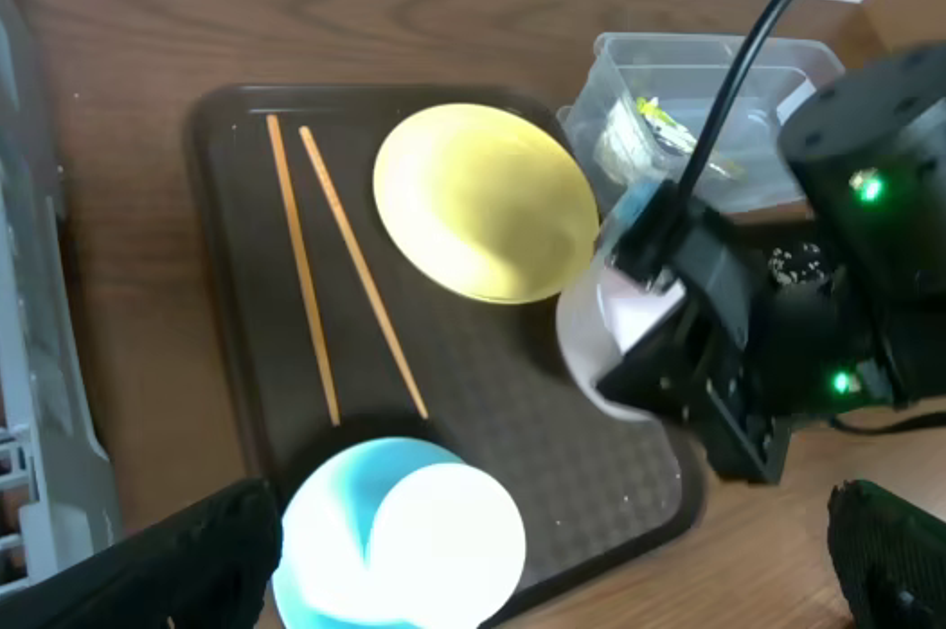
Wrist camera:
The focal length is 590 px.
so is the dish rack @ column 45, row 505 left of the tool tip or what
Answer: yep
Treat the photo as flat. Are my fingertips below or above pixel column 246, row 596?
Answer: above
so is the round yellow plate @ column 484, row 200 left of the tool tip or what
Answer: yep
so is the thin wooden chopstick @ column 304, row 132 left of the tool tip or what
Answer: yep
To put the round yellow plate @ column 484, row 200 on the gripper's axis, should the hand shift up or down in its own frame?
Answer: down
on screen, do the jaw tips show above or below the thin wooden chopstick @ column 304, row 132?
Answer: below
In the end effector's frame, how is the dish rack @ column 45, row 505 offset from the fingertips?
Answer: left 190 mm, down 92 mm and forward 92 mm
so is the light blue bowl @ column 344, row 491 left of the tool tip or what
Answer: yep
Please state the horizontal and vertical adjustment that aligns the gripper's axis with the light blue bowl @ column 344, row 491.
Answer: left 114 mm and down 162 mm
